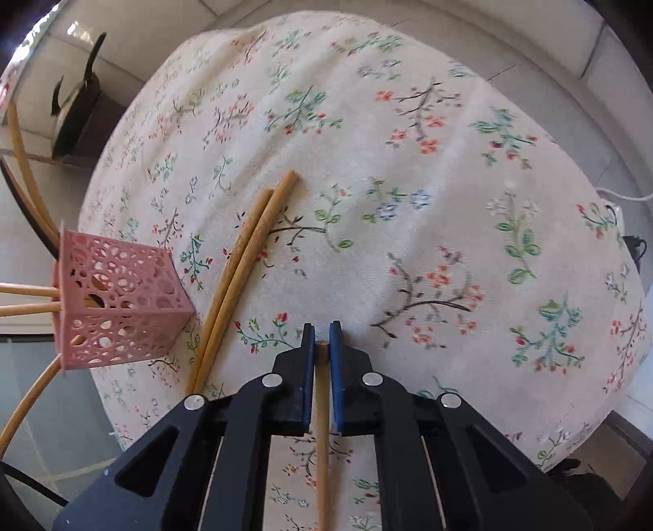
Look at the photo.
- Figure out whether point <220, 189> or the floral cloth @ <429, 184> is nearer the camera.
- The floral cloth @ <429, 184>.
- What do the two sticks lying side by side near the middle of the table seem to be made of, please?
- Wood or bamboo
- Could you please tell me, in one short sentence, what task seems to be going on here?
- The gripper seems to be picking up sticks, likely to put them in the pink basket.
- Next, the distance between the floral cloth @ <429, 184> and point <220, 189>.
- 5.3 inches.
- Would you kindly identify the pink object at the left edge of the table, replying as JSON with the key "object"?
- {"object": "lattice basket"}
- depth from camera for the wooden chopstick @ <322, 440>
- 4.6 inches.
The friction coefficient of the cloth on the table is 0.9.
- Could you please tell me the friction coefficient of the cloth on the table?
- 0.9
